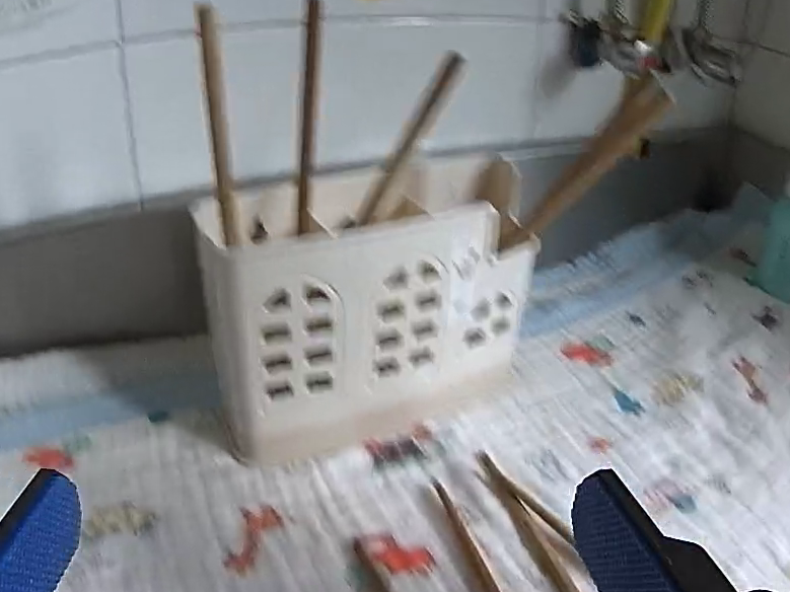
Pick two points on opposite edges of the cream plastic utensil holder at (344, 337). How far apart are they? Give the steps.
Real size ≈ 15.6 cm
Edges: (353, 174), (400, 432)
Size in the image = sqrt((400 - 353)^2 + (432 - 174)^2) = 262 px
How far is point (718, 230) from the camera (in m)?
0.58
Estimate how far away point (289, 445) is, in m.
0.35
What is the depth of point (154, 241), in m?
0.41
